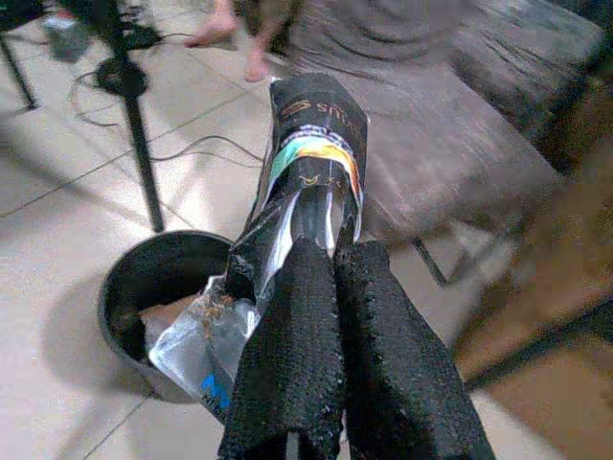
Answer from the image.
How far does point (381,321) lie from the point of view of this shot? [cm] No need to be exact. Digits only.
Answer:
7
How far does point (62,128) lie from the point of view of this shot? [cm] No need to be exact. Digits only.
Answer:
103
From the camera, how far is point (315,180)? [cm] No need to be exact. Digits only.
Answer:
11
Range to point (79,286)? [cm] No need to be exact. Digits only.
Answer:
79
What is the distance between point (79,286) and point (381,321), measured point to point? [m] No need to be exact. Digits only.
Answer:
0.88
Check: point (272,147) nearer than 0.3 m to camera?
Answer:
yes
